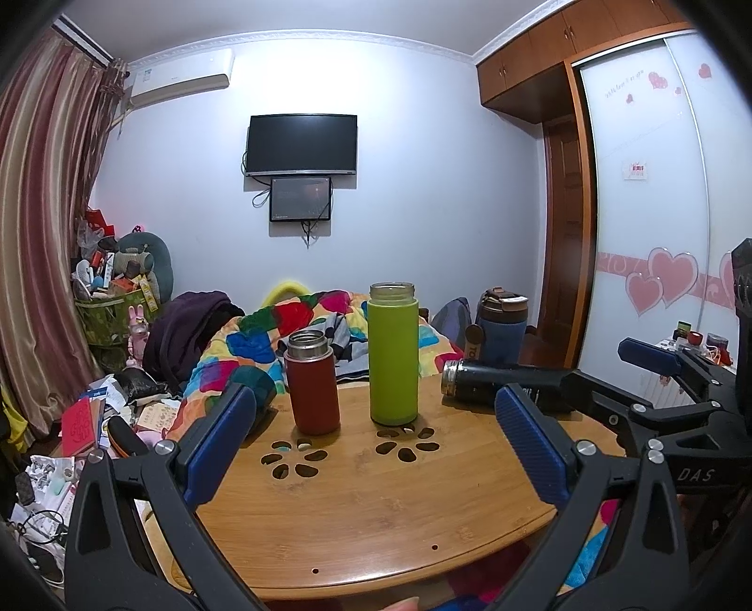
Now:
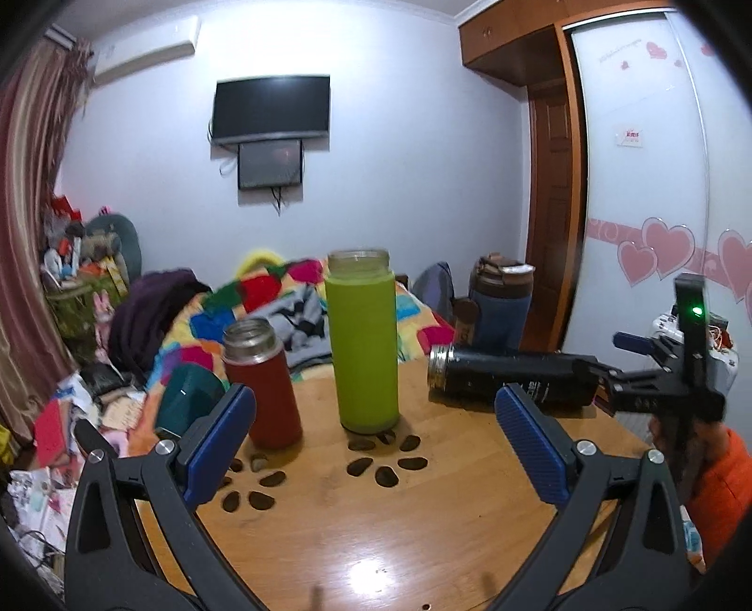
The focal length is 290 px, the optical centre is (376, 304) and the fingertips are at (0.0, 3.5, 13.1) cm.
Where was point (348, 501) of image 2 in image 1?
[376, 471]
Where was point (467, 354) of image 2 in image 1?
[474, 367]
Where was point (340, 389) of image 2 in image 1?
[372, 391]
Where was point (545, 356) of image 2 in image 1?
[538, 369]
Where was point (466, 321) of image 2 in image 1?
[474, 342]
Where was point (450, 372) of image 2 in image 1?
[459, 380]
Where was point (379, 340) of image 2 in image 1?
[405, 351]
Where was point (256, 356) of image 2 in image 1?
[312, 357]
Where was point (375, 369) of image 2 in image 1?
[401, 373]
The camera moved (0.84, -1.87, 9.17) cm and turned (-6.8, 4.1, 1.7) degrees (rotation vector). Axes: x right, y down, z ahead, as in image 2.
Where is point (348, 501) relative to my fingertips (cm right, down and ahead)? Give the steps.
In image 1: (376, 471)
Lens distortion: too large to triangulate
Depth ≈ 19.9 cm
Right of the camera ≈ -2.3 cm
Down from the camera ≈ 16.3 cm
Offset = (right, down, depth) − fingertips = (-2.3, 16.3, 19.9) − (0.0, 3.5, 13.1) = (-2.3, 12.8, 6.8) cm
If I closed now, would that point be between the fingertips? no
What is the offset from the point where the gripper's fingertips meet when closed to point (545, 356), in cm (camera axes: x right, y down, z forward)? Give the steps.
In image 1: (538, 369)
Lens distortion: noticeable, but triangulation still works here
With the camera's turn undone = (538, 369) rotated by (6.8, -4.1, -1.7) degrees = (510, 328)
Parallax in x = 510 − 545 = -35 px
Pixels from centre = 510 − 376 = 134 px
Depth = (focal length × move right − pixels from centre × move ahead) / parallax = (290 × 0.84 − 134 × 9.17) / (-35) = (243.6 − 1228.78) / (-35) = -985.18 / (-35) = 28.1 cm
Right of the camera ≈ 18.9 cm
Down from the camera ≈ 5.9 cm
Offset = (right, down, depth) − fingertips = (18.9, 5.9, 28.1) − (0.0, 3.5, 13.1) = (18.9, 2.4, 15.0) cm
If I closed now, would that point be between the fingertips? no
